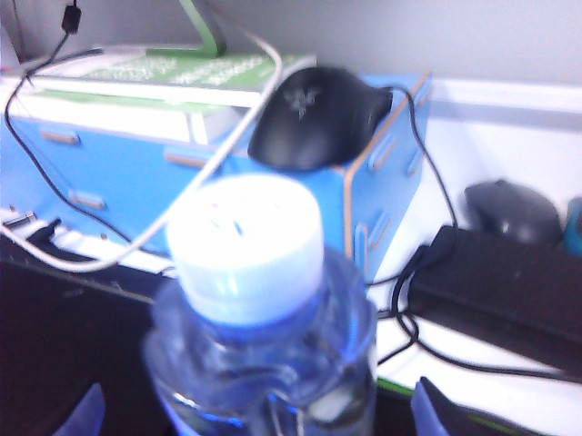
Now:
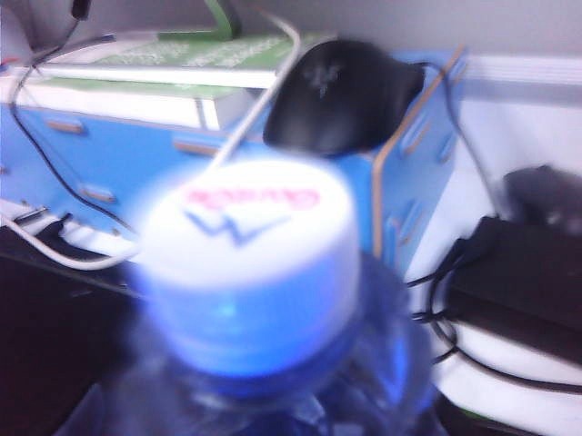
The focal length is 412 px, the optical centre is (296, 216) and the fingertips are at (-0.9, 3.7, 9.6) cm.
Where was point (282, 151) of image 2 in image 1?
[265, 165]
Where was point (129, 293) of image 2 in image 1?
[121, 293]
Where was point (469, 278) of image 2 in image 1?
[428, 278]
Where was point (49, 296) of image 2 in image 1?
[43, 296]
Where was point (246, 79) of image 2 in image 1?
[232, 98]
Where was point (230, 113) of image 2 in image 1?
[217, 128]
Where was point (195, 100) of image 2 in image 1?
[185, 116]
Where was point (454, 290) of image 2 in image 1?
[415, 289]
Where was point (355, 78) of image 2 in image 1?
[329, 102]
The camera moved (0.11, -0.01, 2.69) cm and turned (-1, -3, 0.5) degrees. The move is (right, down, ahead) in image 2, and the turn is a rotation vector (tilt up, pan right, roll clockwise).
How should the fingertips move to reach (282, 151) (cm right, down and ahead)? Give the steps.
Match in image 1: (265, 165)
Lens distortion: small
Without the rotation = (265, 165) rotated by (1, 3, -0.5) degrees = (286, 158)
Shift in y = 158 − 151 = 7 px, too small to triangulate
Depth ≈ 21.3 cm
Right of the camera = (x − centre x) × depth ÷ focal length = (282 − 296) × 21.3 ÷ 412 = -0.7 cm
Down from the camera = (y − centre y) × depth ÷ focal length = (151 − 216) × 21.3 ÷ 412 = -3.4 cm
Offset = (right, down, depth) − fingertips = (-0.7, -3.4, 21.3) − (-0.9, 3.7, 9.6) = (0.2, -7.1, 11.7) cm
Between the fingers? no
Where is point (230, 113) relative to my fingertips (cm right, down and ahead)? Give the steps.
Match in image 1: (217, 128)
Lens distortion: small
Without the rotation = (217, 128) rotated by (1, 3, -0.5) degrees = (238, 122)
Shift in y = 122 − 113 = 9 px, too small to triangulate
Depth ≈ 25.5 cm
Right of the camera = (x − centre x) × depth ÷ focal length = (230 − 296) × 25.5 ÷ 412 = -4.1 cm
Down from the camera = (y − centre y) × depth ÷ focal length = (113 − 216) × 25.5 ÷ 412 = -6.4 cm
Offset = (right, down, depth) − fingertips = (-4.1, -6.4, 25.5) − (-0.9, 3.7, 9.6) = (-3.2, -10.1, 15.9) cm
Between the fingers? no
